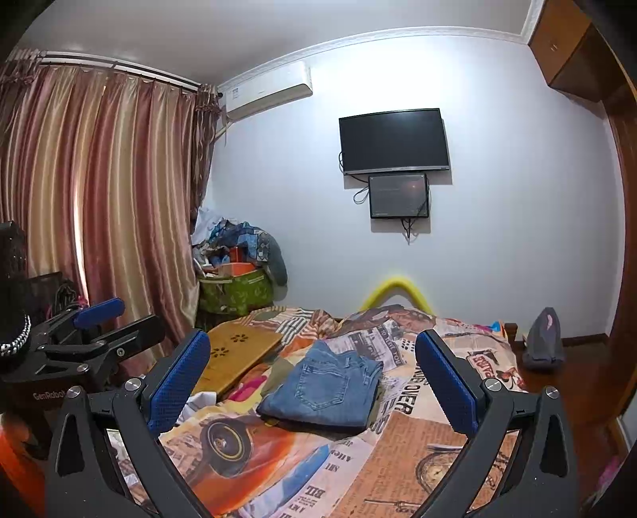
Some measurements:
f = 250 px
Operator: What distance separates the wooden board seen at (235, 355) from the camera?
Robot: It's roughly 86.4 cm from the lens.
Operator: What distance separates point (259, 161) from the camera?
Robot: It's roughly 194.9 cm from the lens.
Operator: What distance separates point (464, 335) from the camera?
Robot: It's roughly 70.5 cm from the lens.
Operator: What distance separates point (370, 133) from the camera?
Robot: It's roughly 146.4 cm from the lens.
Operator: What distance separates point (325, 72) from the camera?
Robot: It's roughly 154.5 cm from the lens.
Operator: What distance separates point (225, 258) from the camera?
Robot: It's roughly 183.3 cm from the lens.
